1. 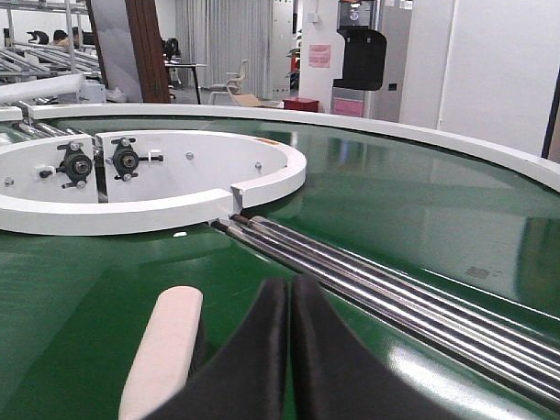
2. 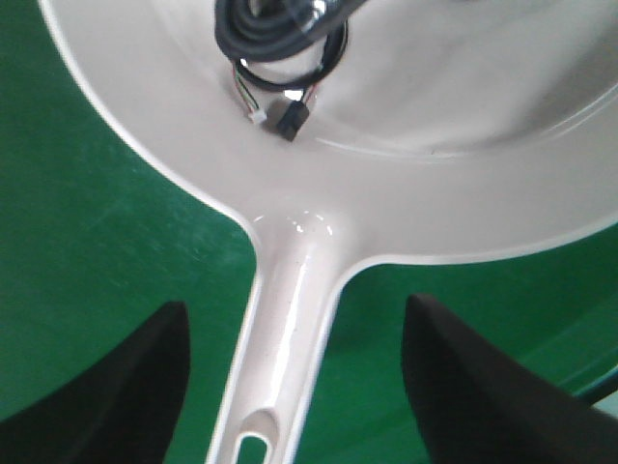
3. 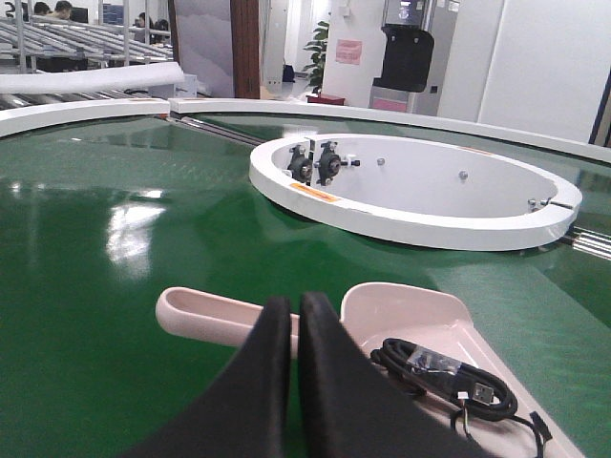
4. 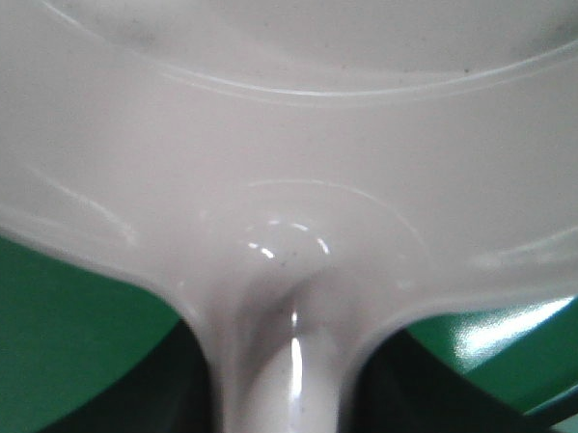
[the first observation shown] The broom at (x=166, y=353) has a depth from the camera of 31 cm.
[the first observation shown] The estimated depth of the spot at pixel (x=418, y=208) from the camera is 77 cm.
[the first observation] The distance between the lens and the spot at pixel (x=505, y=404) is 35 cm.
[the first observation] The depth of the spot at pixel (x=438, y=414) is 6 cm.
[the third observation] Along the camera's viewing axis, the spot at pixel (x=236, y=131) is 124 cm out.
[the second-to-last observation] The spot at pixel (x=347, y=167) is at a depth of 112 cm.
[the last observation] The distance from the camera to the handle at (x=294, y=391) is 9 cm.
